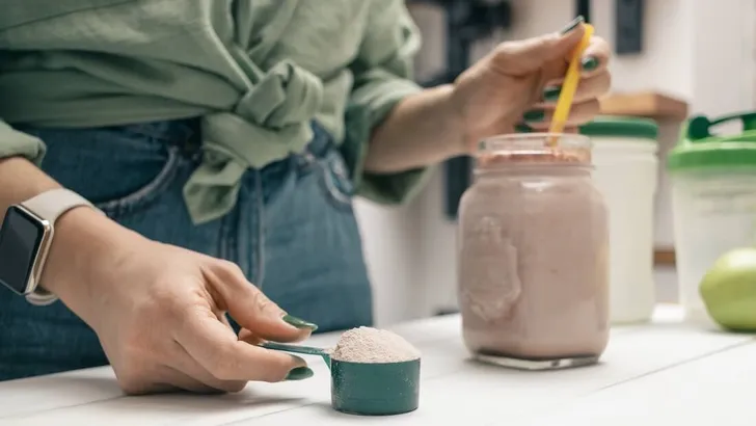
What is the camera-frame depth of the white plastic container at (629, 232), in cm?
79.1
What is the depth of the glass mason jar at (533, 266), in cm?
55.4
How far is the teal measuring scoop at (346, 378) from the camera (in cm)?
43.0
